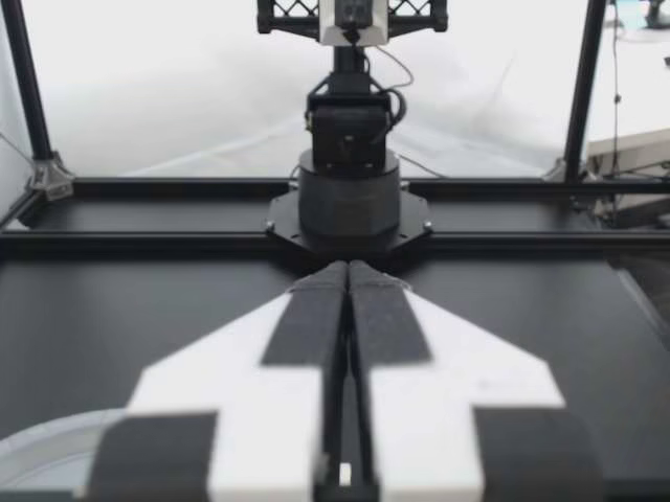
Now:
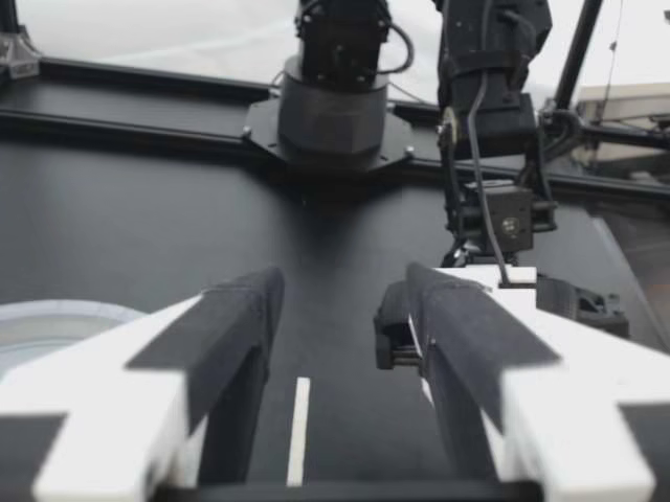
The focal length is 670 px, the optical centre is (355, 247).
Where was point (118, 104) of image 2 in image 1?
[148, 213]
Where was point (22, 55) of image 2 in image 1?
[56, 179]
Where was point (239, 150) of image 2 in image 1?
[264, 244]
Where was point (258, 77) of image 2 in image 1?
[276, 172]
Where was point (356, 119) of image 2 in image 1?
[372, 202]
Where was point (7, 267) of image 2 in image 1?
[55, 381]
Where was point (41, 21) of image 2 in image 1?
[73, 144]
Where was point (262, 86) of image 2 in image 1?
[281, 180]
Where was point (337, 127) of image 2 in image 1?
[355, 211]
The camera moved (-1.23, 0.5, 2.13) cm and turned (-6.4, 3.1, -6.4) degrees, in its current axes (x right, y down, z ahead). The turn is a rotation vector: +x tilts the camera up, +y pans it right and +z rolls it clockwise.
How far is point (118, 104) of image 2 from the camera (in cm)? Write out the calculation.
Same point in image 1: (148, 213)
Lens distortion: small
Corrected for the turn = (148, 213) rotated by (6.4, -3.1, 6.4) degrees = (114, 110)
Shift in y = 110 - 104 = 6 px, too small to triangulate
Estimated depth ≈ 82.6 cm
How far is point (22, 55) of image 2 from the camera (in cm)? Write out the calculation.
Same point in image 1: (56, 179)
Lens distortion: small
Corrected for the turn = (56, 179) rotated by (6.4, -3.1, 6.4) degrees = (19, 63)
Shift in y = 63 - 55 = 8 px, too small to triangulate
Estimated depth ≈ 86.0 cm
